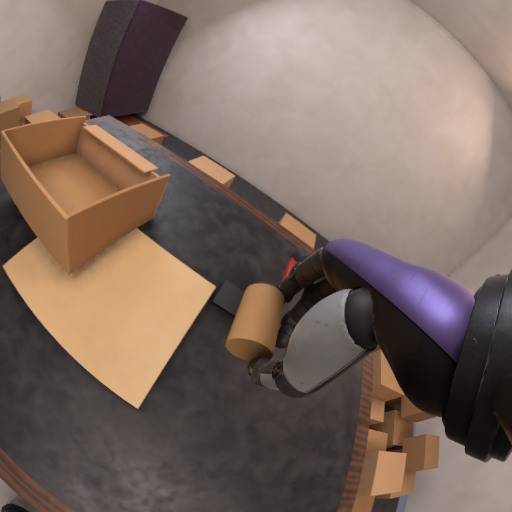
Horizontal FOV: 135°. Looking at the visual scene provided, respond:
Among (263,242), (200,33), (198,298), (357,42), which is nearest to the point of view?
(198,298)

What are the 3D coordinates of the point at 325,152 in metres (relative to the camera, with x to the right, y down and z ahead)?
(0.729, -1.086, 2.033)

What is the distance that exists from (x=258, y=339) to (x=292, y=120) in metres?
2.31

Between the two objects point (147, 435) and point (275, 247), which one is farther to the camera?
point (275, 247)

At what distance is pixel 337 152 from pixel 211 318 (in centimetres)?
218.7

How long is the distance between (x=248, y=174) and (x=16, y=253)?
244.6 centimetres

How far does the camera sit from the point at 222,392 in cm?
33.8

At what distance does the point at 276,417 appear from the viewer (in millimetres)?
347

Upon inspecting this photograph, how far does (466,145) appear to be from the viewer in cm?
132.7

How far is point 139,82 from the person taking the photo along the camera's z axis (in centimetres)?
170.3

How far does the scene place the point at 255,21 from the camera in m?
1.33

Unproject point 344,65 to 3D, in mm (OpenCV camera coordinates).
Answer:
(858, -1848, 1416)

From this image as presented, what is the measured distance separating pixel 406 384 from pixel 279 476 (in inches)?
15.97

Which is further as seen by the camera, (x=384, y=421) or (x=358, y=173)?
(x=358, y=173)

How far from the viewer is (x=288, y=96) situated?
1.80 meters

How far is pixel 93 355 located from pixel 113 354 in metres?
0.04

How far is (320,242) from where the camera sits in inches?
97.69

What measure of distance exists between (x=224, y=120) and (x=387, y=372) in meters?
2.80

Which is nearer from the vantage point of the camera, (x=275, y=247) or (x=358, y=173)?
(x=275, y=247)

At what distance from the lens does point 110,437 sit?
193 millimetres

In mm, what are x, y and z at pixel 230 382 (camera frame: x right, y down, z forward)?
(-48, 236, 358)

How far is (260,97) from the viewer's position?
6.177 feet

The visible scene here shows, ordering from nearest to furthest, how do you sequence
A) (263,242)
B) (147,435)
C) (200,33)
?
1. (147,435)
2. (263,242)
3. (200,33)
